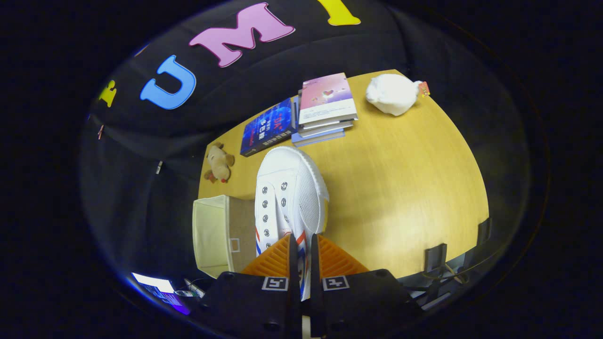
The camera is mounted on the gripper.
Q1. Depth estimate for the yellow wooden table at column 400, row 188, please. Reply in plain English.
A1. Along the camera's viewing axis, the yellow wooden table at column 400, row 188 is 12.3 inches out.

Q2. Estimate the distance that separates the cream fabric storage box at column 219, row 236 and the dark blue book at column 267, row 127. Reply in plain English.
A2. In the real scene, the cream fabric storage box at column 219, row 236 and the dark blue book at column 267, row 127 are separated by 19.0 inches, point to point.

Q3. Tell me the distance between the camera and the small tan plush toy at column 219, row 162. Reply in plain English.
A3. The small tan plush toy at column 219, row 162 sits 23.7 inches from the camera.

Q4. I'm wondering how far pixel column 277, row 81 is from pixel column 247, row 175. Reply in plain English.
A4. The vector from pixel column 247, row 175 to pixel column 277, row 81 has a length of 19.8 inches.

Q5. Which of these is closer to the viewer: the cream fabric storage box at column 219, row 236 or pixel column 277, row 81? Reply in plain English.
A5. Weighing the cream fabric storage box at column 219, row 236 against pixel column 277, row 81 for camera distance, the nearer is the cream fabric storage box at column 219, row 236.

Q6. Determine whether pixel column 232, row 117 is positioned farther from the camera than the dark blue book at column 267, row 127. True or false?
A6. true

